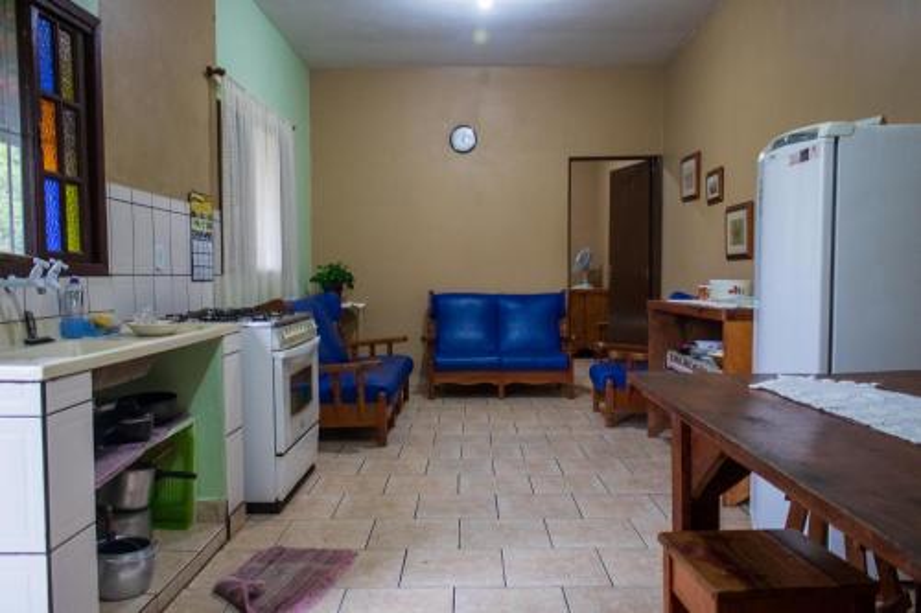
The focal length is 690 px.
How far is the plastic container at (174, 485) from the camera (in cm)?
267.8
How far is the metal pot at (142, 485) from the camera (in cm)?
232.0
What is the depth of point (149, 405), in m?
2.52
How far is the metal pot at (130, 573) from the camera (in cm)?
206.6
